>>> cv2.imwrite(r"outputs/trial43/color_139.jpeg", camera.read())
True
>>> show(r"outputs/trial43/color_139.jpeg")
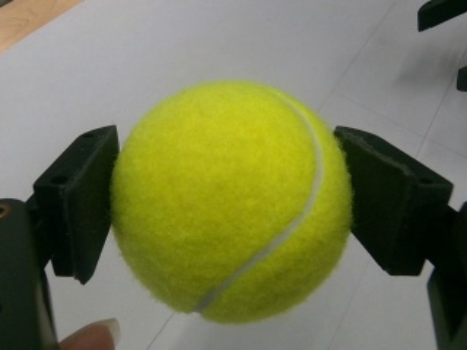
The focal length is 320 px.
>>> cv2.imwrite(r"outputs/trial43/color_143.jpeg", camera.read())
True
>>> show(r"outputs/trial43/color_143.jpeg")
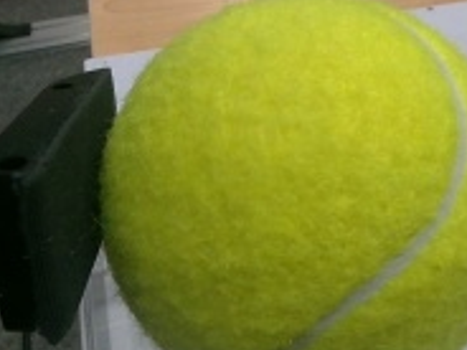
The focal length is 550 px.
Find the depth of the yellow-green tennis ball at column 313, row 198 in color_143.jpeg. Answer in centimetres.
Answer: I'd estimate 7.6 cm.
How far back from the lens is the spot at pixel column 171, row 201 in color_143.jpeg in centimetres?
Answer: Close to 8.4 cm.
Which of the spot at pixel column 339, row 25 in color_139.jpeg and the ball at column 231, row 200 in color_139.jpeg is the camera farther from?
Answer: The spot at pixel column 339, row 25 in color_139.jpeg is further away.
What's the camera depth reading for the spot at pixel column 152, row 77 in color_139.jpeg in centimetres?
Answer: Close to 30.5 cm.
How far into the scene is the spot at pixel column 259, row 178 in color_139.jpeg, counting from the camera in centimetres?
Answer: 7.9 cm, roughly.
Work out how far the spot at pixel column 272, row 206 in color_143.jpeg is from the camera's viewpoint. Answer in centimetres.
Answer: About 7.7 cm from the camera.
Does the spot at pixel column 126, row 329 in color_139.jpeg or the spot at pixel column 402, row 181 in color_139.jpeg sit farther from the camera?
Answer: That would be the spot at pixel column 126, row 329 in color_139.jpeg.
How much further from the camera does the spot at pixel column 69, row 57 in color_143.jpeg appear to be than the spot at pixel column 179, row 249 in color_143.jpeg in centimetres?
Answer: Depth difference is 120.3 cm.
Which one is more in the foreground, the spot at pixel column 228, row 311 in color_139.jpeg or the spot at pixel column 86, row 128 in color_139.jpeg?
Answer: The closer one is the spot at pixel column 228, row 311 in color_139.jpeg.
